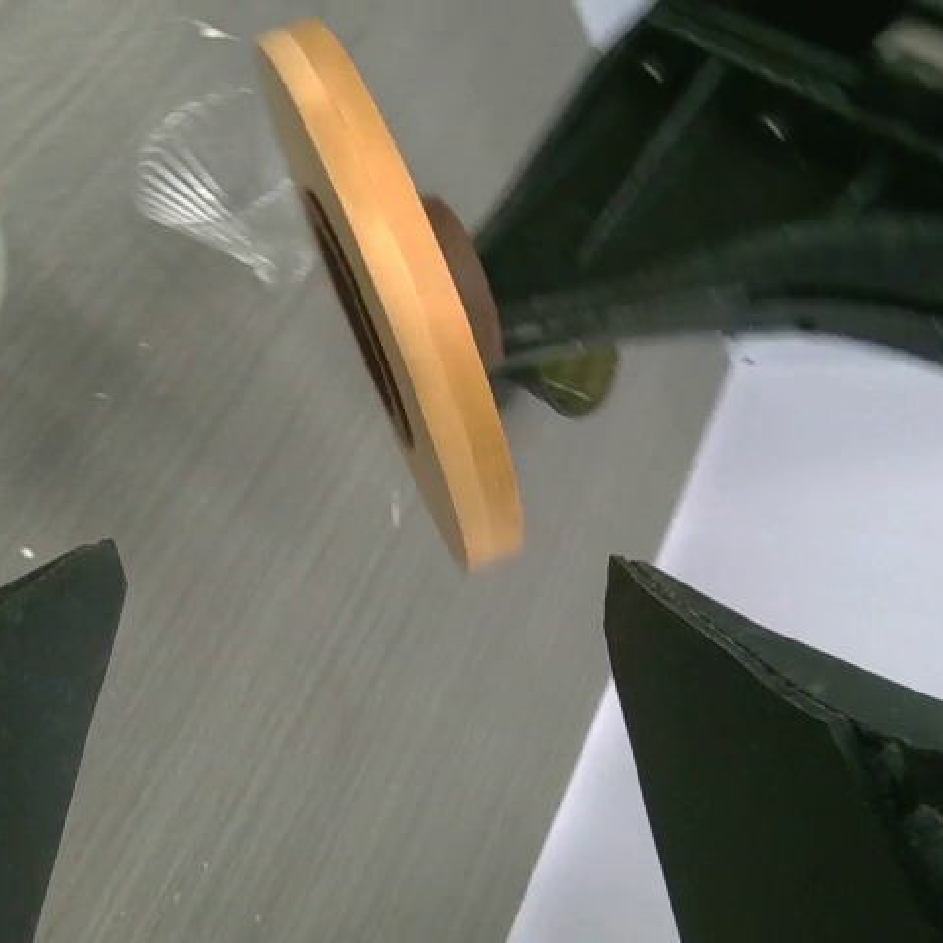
Is the round wooden lid still farther away than 1 centimeter along the line the tool tip is pointing? Reply YES or NO. -> YES
Tell me the sideways distance I'd have to cover to line up with the round wooden lid. In cm, please. -> Roughly 0.5 centimeters right.
